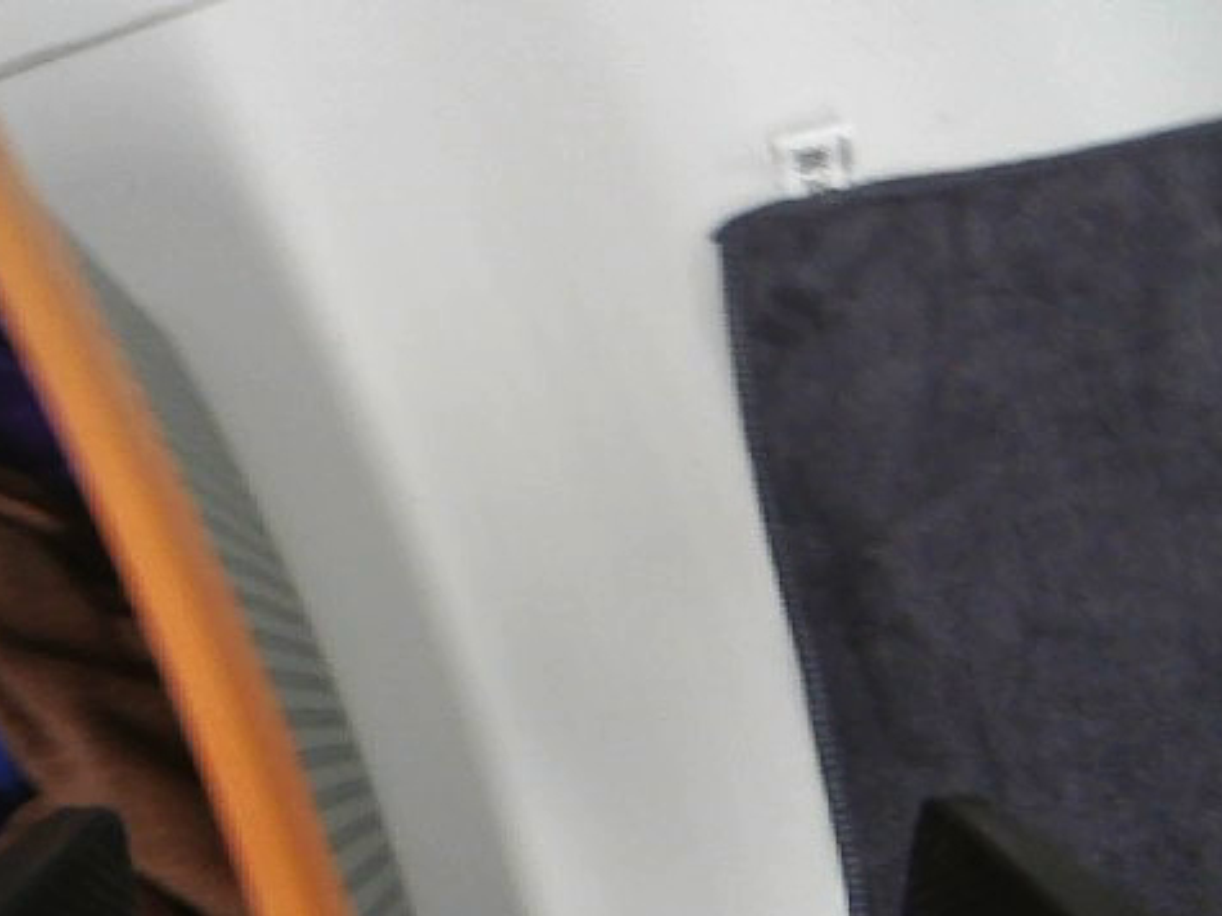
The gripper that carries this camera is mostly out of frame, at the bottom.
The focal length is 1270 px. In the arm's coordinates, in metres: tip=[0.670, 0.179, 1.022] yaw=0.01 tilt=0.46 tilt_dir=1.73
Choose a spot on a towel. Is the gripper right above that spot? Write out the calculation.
Towel: at (1063, 515)
Where the gripper would land: (565, 740)
Offset right in the image ~ 0.162 m
Offset up in the image ~ 0.075 m
Image right, in the arm's axes = (cos(yaw), sin(yaw)) = (cos(0.01), sin(0.01)) = (1.000, 0.010)
Image up, in the arm's axes = (-sin(yaw), cos(yaw)) = (-0.010, 1.000)
Move = offset right * image right + offset up * image up = 0.162 * (1.000, 0.010) + 0.075 * (-0.010, 1.000) = (0.161, 0.077) m
Target = tip + move = (0.670, 0.179) + (0.161, 0.077) = (0.831, 0.256) m
Distance to move = sqrt(0.161**2 + 0.077**2) = 0.178 m
Lined up (within 0.02 m)? 0.178 >= 0.02, so no
